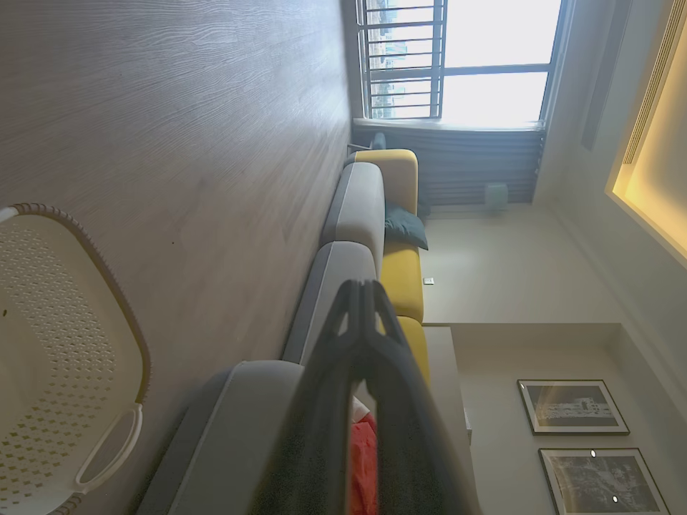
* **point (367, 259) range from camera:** 6.0 ft
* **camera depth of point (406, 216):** 9.7 ft
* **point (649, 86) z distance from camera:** 8.4 ft
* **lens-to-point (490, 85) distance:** 12.2 ft
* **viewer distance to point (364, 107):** 11.8 ft
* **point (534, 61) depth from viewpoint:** 11.7 ft
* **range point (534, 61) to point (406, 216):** 8.1 ft
